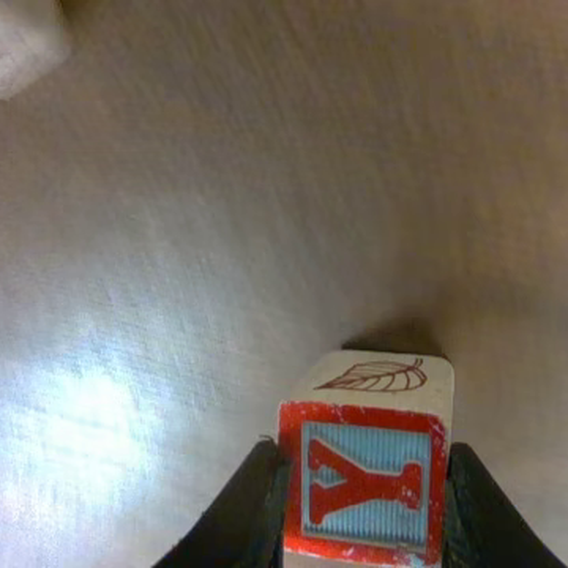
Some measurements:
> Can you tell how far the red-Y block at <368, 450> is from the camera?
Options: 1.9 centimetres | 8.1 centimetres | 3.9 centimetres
8.1 centimetres
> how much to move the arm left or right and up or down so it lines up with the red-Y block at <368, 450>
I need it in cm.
0.1 centimetres to the right, 1.3 centimetres up.
